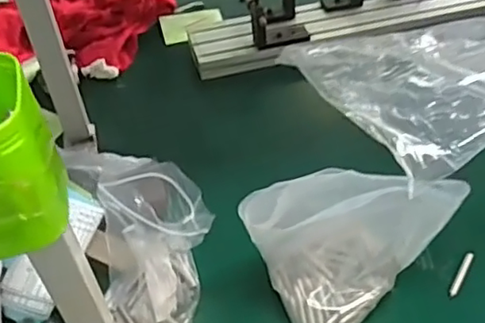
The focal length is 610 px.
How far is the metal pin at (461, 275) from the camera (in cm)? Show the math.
Edge pixels: (471, 252), (450, 298)
Physical size ≈ 5.2 cm
Size in pixels = √((471 - 450)² + (298 - 252)²) = 51 px
Distance from the camera = focal length × physical size / size in pixels = 610 × 5.2 / 51 = 62.2 cm
